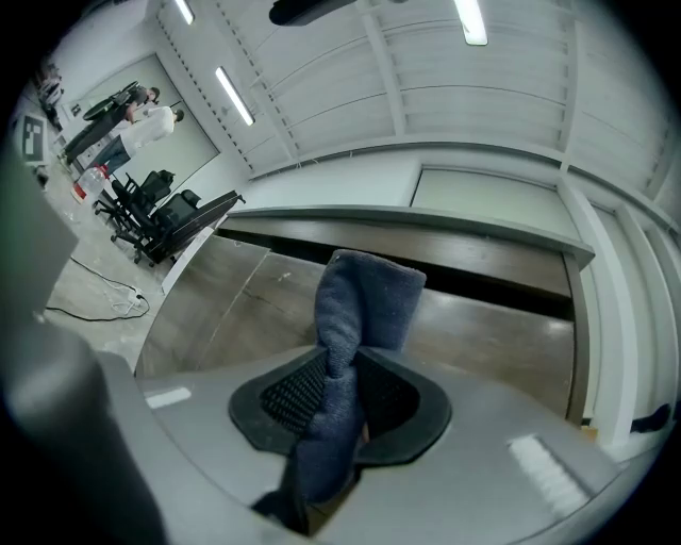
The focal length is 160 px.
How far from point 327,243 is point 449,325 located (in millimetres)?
149

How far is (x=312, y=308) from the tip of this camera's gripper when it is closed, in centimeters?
5.0

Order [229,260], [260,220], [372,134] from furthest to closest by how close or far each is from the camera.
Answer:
[372,134] → [260,220] → [229,260]

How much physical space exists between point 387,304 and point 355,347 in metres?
0.036

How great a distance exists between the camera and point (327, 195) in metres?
1.411

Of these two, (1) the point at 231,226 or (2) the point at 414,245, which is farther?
(1) the point at 231,226

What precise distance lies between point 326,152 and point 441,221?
2.460 m

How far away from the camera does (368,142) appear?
1577 mm

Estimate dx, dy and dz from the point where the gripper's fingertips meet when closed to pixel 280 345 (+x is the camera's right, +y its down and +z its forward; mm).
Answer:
(-54, 15, 27)

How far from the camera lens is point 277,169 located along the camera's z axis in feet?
8.541

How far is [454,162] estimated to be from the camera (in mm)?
1240

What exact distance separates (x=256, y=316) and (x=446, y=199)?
1.472 metres

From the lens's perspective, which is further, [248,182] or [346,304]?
[248,182]

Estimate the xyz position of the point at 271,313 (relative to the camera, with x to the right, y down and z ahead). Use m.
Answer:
(-0.080, 0.045, 0.159)

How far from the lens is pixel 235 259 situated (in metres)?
0.260

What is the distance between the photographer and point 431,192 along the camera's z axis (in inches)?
47.94

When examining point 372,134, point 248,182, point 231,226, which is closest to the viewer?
point 231,226

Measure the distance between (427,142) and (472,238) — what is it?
1.944 metres

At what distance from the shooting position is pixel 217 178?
249.8 centimetres

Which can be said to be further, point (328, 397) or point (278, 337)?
point (278, 337)

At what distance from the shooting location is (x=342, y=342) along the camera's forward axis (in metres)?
0.099

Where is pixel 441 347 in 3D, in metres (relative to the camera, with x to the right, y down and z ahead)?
(0.064, 0.051, 0.092)

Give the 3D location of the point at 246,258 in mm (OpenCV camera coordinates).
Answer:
(-173, -23, 249)

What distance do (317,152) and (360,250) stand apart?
255.1 centimetres

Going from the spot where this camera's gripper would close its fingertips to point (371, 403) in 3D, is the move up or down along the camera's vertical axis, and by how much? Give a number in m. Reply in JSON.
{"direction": "down", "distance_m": 0.031}

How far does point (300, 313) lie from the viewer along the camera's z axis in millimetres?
147

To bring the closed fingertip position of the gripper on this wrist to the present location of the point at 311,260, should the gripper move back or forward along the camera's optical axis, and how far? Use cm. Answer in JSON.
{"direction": "forward", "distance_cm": 8.8}
